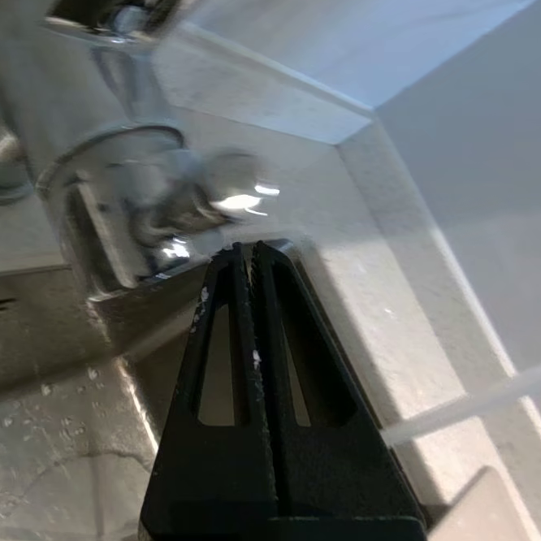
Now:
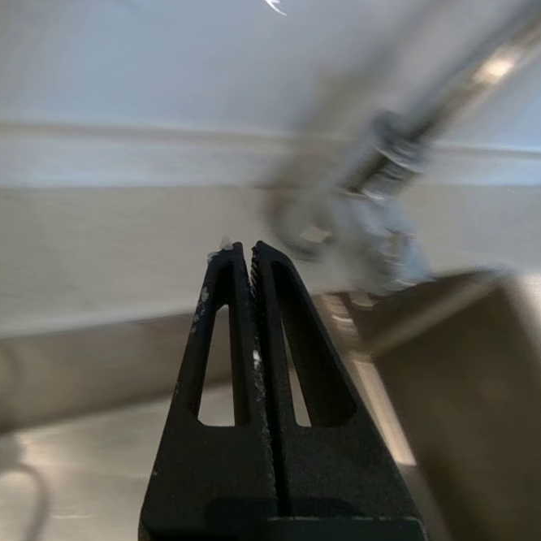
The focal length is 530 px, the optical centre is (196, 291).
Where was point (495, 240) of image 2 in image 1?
[281, 209]
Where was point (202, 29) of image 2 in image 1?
out of view
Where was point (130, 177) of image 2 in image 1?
out of view
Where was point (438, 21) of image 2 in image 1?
out of view
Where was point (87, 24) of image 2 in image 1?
out of view
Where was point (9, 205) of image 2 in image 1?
out of view
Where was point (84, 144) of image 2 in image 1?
out of view
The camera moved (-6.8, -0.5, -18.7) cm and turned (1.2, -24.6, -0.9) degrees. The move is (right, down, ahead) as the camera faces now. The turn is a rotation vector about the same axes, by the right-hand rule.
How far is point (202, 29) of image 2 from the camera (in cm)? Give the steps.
Same point in image 1: out of view, so can't triangulate
Depth: about 30.9 cm
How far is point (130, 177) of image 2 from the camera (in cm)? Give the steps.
Same point in image 1: out of view, so can't triangulate
Depth: about 38.7 cm
